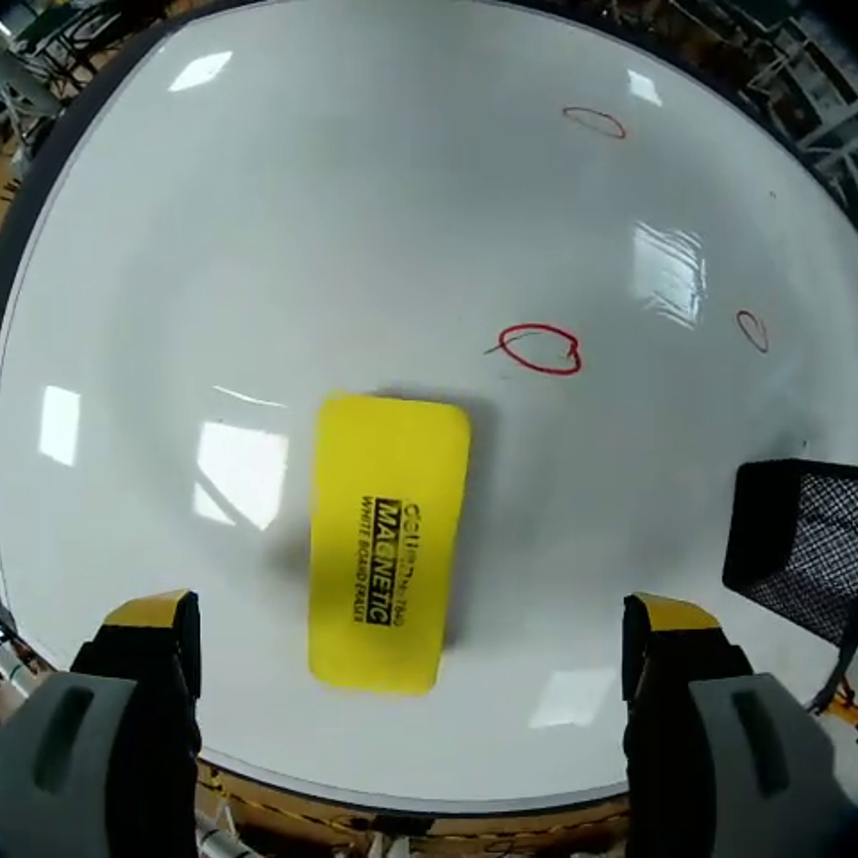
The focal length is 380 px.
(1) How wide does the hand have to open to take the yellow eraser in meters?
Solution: around 0.046 metres
